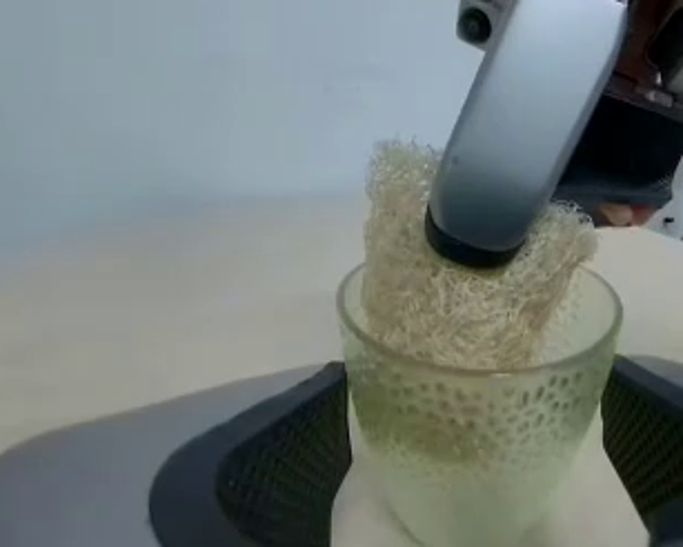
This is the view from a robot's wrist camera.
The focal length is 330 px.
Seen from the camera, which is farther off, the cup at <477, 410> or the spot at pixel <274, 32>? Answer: The spot at pixel <274, 32>.
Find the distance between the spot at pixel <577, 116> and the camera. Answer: 50 mm.
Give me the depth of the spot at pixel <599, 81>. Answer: 48 mm.
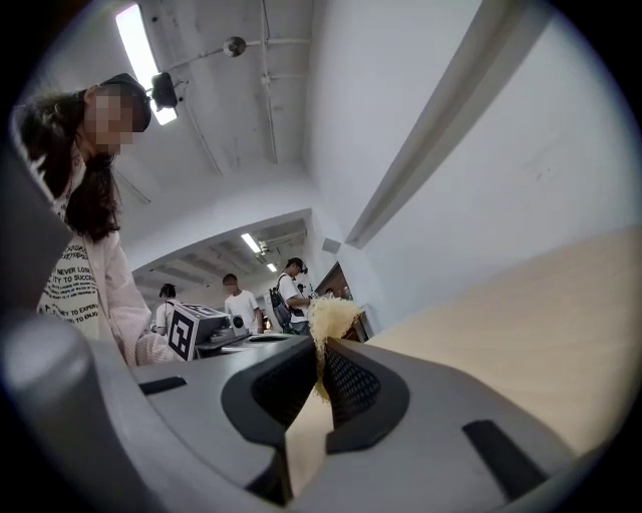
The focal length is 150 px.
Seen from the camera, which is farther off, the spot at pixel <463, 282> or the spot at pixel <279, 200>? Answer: The spot at pixel <279, 200>.
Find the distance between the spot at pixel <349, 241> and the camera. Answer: 1693 mm.
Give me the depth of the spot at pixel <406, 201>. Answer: 841 mm.
